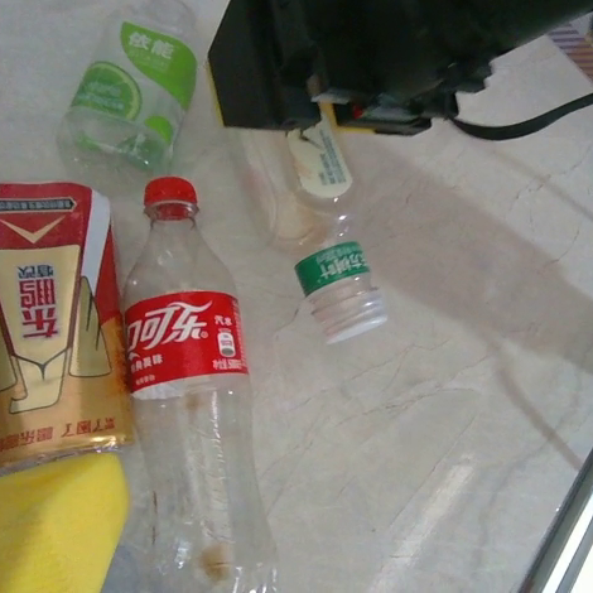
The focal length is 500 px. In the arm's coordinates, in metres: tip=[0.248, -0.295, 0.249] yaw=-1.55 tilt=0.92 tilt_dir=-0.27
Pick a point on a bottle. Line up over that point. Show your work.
Bottle: at (213, 545)
Going straight down, the gripper lands at: (239, 499)
Gap right in the image ≈ -0.011 m
Gap up in the image ≈ -0.023 m
Image right, in the arm's axes = (cos(yaw), sin(yaw)) = (cos(-1.55), sin(-1.55)) = (0.021, -1.000)
Image up, in the arm's axes = (-sin(yaw), cos(yaw)) = (1.000, 0.021)
Move = gap right * image right + gap up * image up = -0.011 * (0.021, -1.000) + (-0.023) * (1.000, 0.021) = (-0.023, 0.011) m
Target = tip + move = (0.248, -0.295) + (-0.023, 0.011) = (0.225, -0.284) m
Distance to move = sqrt((-0.023)^2 + 0.011^2) = 0.025 m
Lined up before the move (within 0.02 m)? 0.025 >= 0.02, so no
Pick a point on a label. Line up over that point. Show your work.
Label: at (184, 334)
Going straight down, the gripper lands at: (239, 499)
Gap right in the image ≈ -0.040 m
Gap up in the image ≈ 0.077 m
Image right, in the arm's axes = (cos(yaw), sin(yaw)) = (cos(-1.55), sin(-1.55)) = (0.021, -1.000)
Image up, in the arm's axes = (-sin(yaw), cos(yaw)) = (1.000, 0.021)
Move = gap right * image right + gap up * image up = -0.040 * (0.021, -1.000) + 0.077 * (1.000, 0.021) = (0.076, 0.042) m
Target = tip + move = (0.248, -0.295) + (0.076, 0.042) = (0.324, -0.253) m
Distance to move = sqrt(0.076^2 + 0.042^2) = 0.087 m
Lined up before the move (within 0.02 m)? 0.087 >= 0.02, so no
